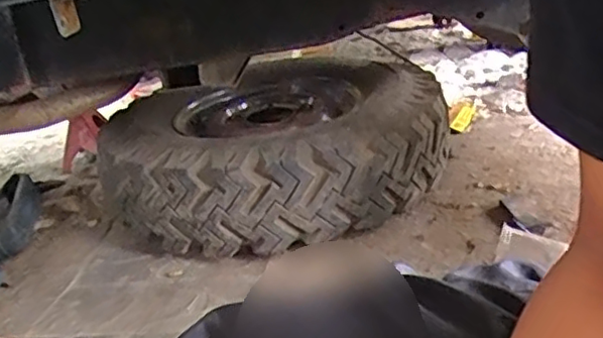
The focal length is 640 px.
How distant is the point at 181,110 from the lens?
136.2 cm

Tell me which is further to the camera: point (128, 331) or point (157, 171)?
point (157, 171)

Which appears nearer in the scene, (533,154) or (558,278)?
(558,278)

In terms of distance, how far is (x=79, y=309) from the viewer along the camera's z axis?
1.107 m

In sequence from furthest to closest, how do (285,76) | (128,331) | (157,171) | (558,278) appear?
1. (285,76)
2. (157,171)
3. (128,331)
4. (558,278)

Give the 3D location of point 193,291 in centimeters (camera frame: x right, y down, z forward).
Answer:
(-18.7, 21.0, 110.0)

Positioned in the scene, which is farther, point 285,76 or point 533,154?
point 285,76

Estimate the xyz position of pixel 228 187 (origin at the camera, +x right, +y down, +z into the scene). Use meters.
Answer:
(-0.122, 0.030, 1.059)

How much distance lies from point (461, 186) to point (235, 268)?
1.544ft

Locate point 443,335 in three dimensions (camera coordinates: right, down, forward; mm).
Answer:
(97, 114, 447)

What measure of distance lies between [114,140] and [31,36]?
44.6 cm

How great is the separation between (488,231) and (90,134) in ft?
3.216

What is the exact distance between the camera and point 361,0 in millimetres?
833

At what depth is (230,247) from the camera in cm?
113.0

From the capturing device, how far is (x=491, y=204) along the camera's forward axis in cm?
119.2

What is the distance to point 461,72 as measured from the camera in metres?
1.887

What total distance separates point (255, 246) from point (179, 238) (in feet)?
0.460

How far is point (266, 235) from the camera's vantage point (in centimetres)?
109.6

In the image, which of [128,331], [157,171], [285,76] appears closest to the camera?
[128,331]

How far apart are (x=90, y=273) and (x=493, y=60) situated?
1299 mm

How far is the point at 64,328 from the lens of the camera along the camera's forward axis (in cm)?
105.9

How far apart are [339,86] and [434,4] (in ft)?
1.714

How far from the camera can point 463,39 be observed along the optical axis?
203.9 centimetres
